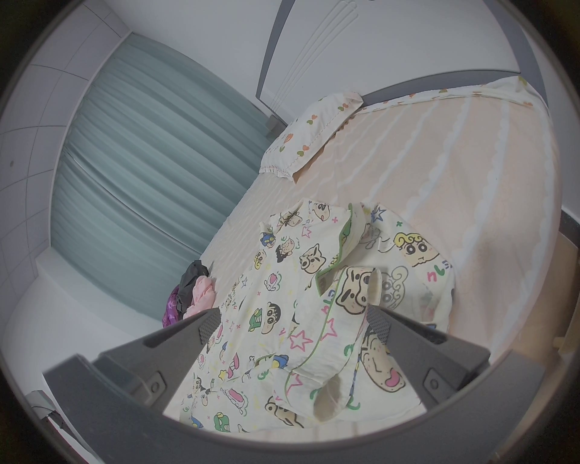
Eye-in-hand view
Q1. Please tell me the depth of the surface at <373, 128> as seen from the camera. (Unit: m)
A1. 0.314 meters

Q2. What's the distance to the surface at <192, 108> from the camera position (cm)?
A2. 109.8 centimeters

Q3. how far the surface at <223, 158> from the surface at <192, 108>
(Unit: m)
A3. 0.605 meters

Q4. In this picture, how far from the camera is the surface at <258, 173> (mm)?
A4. 1566 millimeters

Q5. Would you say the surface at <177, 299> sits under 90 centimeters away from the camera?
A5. yep

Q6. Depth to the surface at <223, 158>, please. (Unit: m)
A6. 1.399 meters

